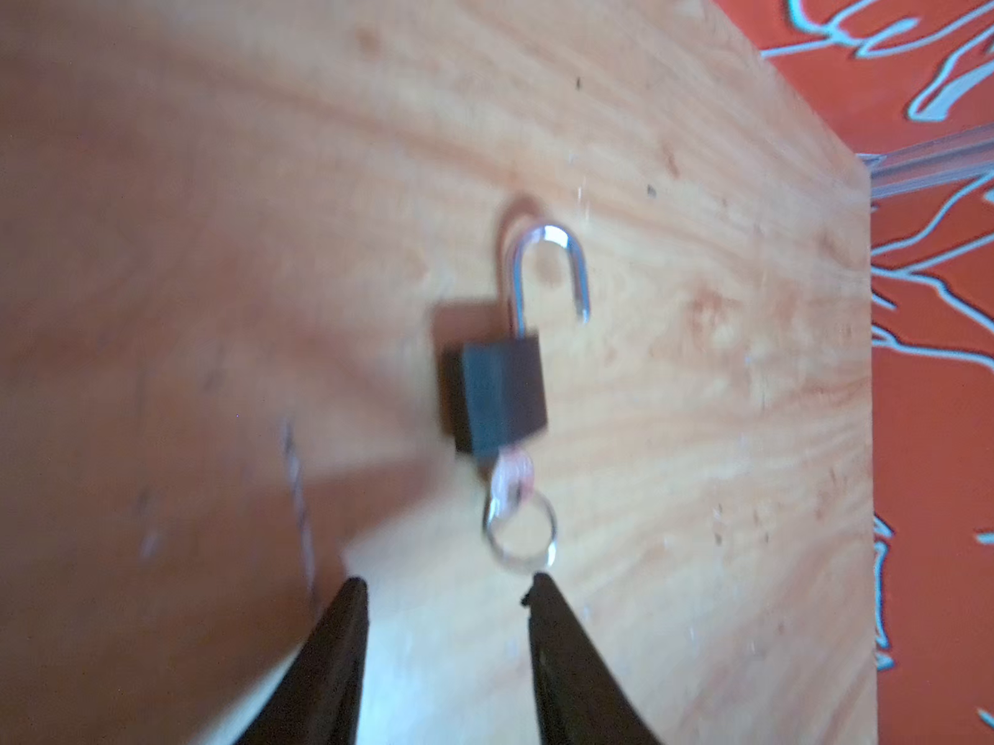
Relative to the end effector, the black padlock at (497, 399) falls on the right.
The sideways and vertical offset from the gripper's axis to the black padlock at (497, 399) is 1.5 centimeters right and 2.8 centimeters up.
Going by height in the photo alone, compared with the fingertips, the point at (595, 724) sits lower.
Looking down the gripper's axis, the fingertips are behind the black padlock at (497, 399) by 3.4 centimeters.
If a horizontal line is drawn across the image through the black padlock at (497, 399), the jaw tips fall below it.
